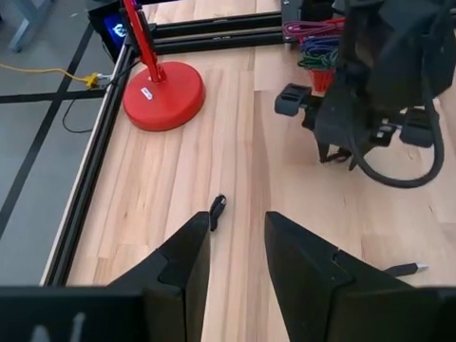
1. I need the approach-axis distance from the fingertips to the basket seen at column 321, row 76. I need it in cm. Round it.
40 cm more.
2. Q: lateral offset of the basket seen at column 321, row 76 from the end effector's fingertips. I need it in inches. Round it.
My estimate is 6 in right.
